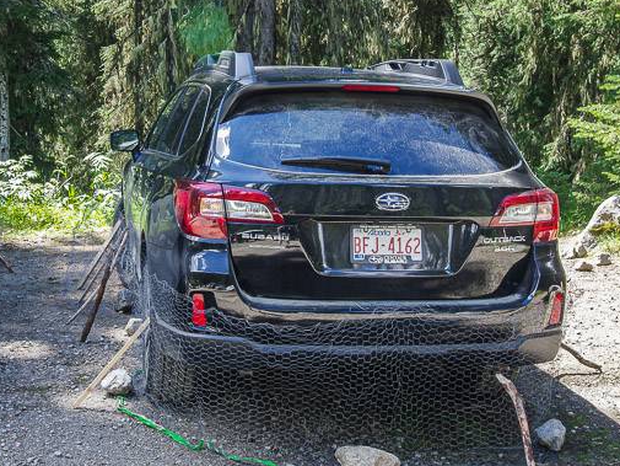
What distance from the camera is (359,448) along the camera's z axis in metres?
4.15

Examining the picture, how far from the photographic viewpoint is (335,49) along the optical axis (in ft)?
45.7

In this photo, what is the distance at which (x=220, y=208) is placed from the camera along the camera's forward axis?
3942mm

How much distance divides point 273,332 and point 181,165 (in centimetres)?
112

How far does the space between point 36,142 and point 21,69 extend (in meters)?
2.26

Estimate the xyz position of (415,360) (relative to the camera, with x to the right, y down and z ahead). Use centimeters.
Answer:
(49, 60, 410)

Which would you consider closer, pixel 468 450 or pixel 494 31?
pixel 468 450

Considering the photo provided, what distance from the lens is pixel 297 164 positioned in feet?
13.3

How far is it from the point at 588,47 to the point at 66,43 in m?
12.4

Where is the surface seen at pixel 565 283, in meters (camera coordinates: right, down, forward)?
(1.27, 0.25, 4.41)

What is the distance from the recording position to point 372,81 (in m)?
4.40

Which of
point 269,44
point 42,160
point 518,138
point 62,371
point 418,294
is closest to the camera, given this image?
point 418,294

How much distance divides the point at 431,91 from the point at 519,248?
0.89 meters

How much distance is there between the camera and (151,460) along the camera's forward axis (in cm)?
412

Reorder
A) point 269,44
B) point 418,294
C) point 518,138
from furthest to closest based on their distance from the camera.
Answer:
point 518,138
point 269,44
point 418,294

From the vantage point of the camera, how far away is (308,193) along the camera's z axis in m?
3.95

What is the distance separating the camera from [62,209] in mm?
13014

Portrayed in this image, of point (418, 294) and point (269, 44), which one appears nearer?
point (418, 294)

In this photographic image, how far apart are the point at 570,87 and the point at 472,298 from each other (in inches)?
614

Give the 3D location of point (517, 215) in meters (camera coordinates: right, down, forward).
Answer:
(0.99, -0.08, 4.19)

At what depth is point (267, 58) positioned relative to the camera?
521 inches

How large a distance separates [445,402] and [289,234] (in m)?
1.40

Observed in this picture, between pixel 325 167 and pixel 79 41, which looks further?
pixel 79 41
